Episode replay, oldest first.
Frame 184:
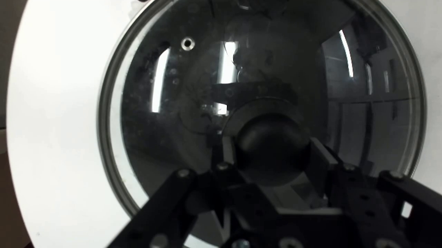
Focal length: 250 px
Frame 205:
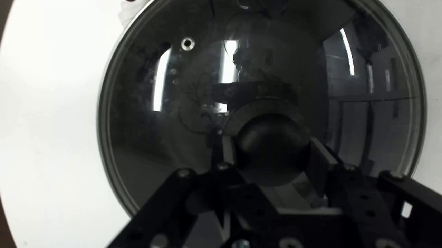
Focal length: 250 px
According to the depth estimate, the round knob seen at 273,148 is 150 mm from the camera.
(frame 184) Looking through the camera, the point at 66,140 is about 361 mm away.
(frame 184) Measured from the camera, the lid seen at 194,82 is 199 mm away.
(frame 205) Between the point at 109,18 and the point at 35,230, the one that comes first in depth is the point at 109,18.
